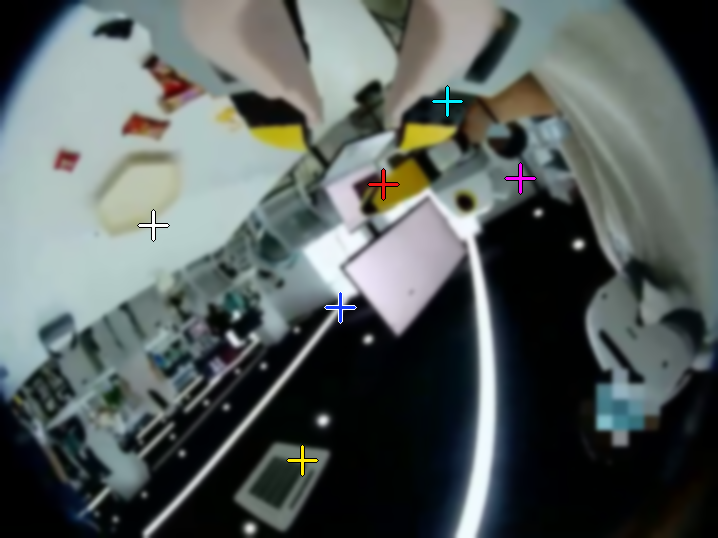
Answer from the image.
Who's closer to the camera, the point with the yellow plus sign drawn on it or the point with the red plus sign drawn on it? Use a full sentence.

In this photo, of the point with the yellow plus sign drawn on it and the point with the red plus sign drawn on it, the one closer to the camera is the point with the red plus sign drawn on it.

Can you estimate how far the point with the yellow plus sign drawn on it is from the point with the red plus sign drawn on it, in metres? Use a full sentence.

The actual distance between the point with the red plus sign drawn on it and the point with the yellow plus sign drawn on it is close to 2.41 meters.

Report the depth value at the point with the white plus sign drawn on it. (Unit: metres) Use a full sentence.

The depth of the point with the white plus sign drawn on it is 0.46 meters.

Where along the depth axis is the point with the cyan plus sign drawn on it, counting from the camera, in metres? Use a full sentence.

The camera sees the point with the cyan plus sign drawn on it at a depth of 0.06 meters.

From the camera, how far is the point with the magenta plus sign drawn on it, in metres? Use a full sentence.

Looking through the camera, the point with the magenta plus sign drawn on it is about 3.67 meters away.

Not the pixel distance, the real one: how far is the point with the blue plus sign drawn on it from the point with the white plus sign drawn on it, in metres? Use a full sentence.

The estimated distance from the point with the white plus sign drawn on it to the point with the blue plus sign drawn on it is 5.04 meters.

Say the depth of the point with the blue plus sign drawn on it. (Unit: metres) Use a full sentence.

The depth of the point with the blue plus sign drawn on it is 5.40 meters.

